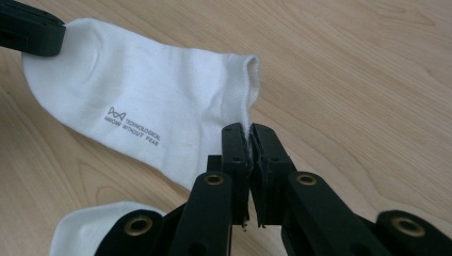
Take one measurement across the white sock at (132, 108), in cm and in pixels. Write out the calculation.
Real span ≈ 8.2 cm
Endpoints: (122, 152), (148, 39)
Span in pixels = sqrt((148 - 122)^2 + (152 - 39)^2) = 116 px
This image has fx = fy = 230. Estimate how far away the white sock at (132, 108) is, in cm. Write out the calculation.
Depth = focal length * real span / span in pixels = 230 * 8.2 / 116 = 16.3 cm
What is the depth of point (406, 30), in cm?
19.7
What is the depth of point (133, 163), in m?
0.170
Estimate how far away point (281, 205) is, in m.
0.075
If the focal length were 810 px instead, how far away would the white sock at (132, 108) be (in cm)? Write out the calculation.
Depth = focal length * real span / span in pixels = 810 * 8.2 / 116 = 57.3 cm
